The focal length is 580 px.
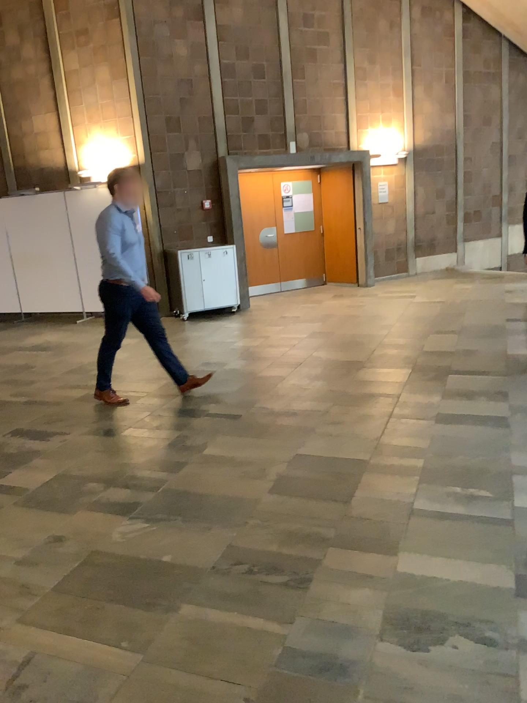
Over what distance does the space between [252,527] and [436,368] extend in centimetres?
274

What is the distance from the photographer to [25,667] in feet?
6.73

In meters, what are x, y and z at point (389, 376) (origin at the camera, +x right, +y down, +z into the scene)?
(1.04, 0.22, 4.86)

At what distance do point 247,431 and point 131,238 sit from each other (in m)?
1.70

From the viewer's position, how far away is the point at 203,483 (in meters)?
3.30

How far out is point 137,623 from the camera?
2.21 metres

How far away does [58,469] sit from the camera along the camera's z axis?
3623 millimetres

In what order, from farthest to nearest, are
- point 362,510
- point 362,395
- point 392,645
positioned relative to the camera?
1. point 362,395
2. point 362,510
3. point 392,645

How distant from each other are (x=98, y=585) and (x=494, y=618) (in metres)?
1.56

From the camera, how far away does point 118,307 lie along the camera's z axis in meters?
4.55

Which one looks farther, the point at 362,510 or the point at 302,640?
the point at 362,510

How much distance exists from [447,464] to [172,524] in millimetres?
1541

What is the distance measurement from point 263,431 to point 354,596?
5.90 ft

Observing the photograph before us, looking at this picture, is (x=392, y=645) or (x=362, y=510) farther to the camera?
(x=362, y=510)

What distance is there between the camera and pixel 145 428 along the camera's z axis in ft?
13.8

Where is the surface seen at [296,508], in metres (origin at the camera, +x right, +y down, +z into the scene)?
(0.16, 0.80, 2.95)

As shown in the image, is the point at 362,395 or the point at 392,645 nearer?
the point at 392,645

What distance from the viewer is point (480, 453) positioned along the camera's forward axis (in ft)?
11.1

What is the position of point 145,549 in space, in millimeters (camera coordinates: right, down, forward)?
(-548, 919, 2689)

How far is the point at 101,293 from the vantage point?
15.0ft

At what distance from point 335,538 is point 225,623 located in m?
0.70

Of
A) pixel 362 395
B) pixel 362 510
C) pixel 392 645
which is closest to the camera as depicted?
pixel 392 645

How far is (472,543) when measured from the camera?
2523mm
